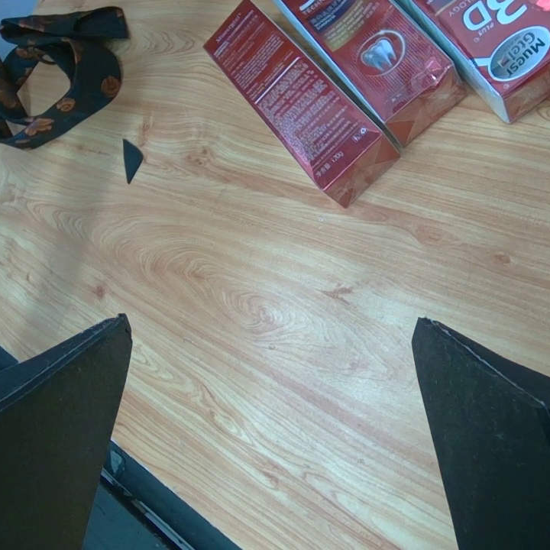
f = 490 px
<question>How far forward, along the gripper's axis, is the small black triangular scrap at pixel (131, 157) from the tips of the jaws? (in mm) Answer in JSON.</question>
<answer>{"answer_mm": 337}</answer>
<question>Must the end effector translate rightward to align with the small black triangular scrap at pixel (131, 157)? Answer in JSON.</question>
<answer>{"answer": false}</answer>
